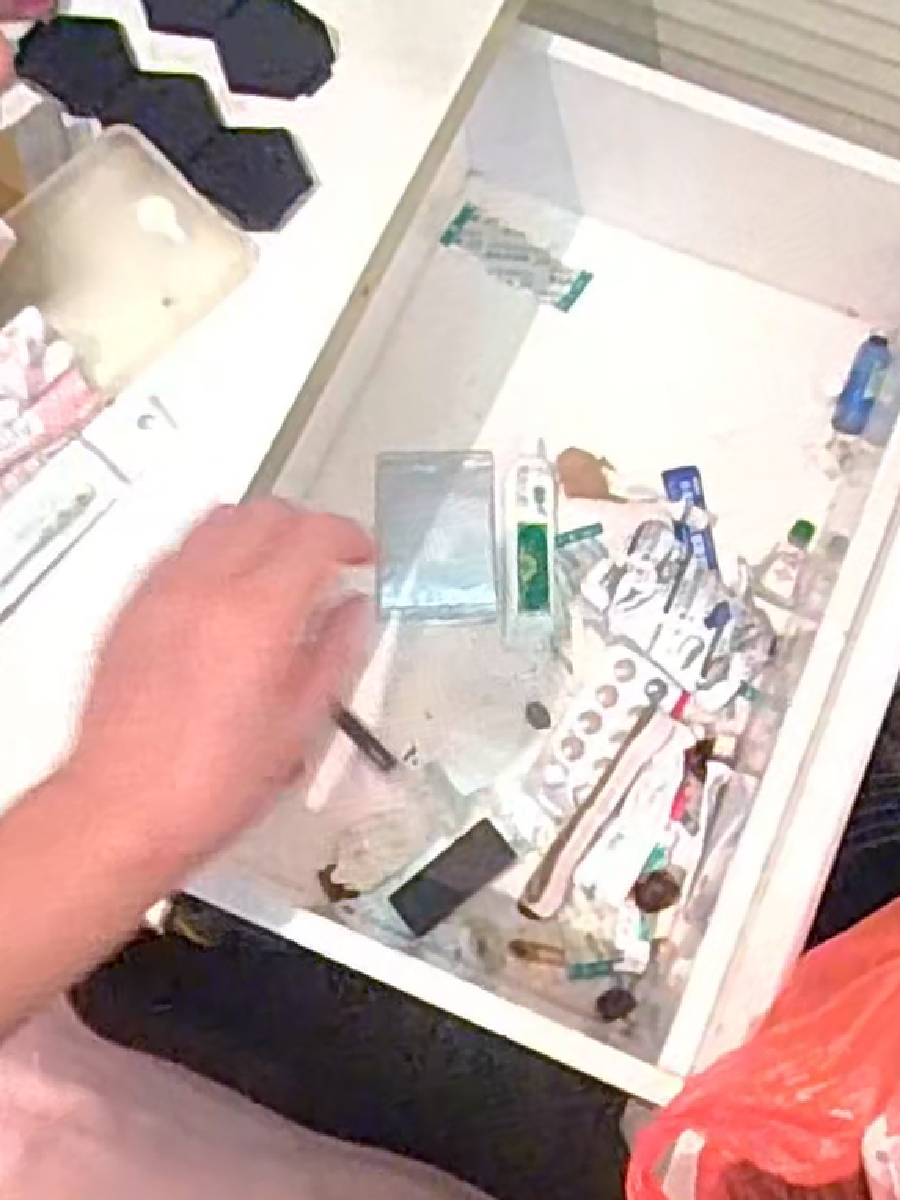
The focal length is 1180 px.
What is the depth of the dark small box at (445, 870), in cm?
59.8
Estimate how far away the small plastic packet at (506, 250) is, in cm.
70.4
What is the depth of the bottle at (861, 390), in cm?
67.1
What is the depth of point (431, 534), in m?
0.653
